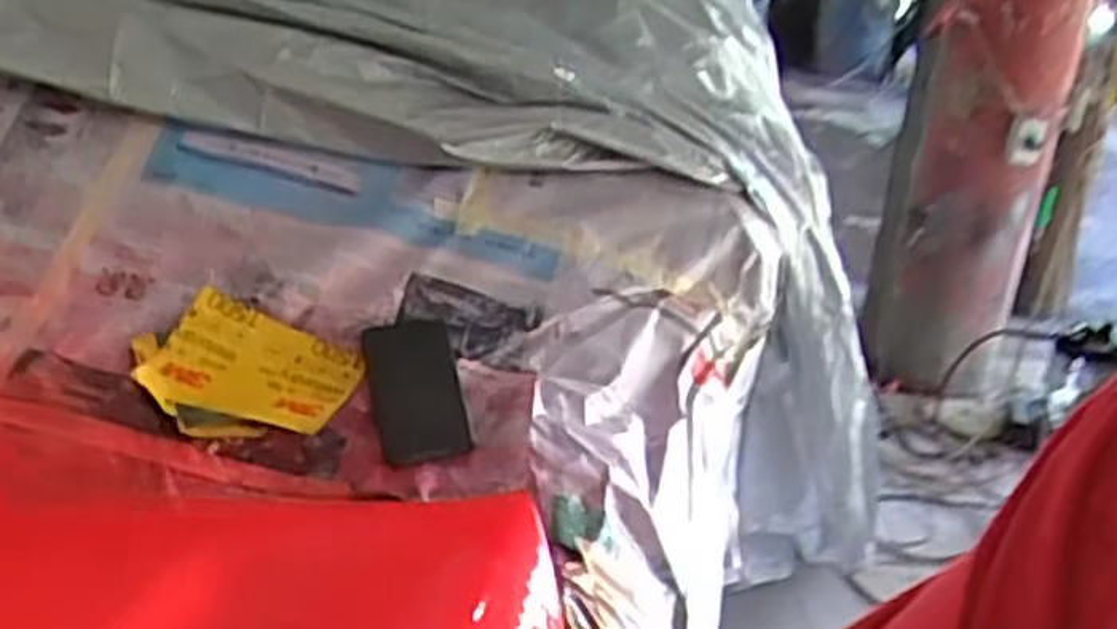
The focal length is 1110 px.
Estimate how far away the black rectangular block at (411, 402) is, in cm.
86.9
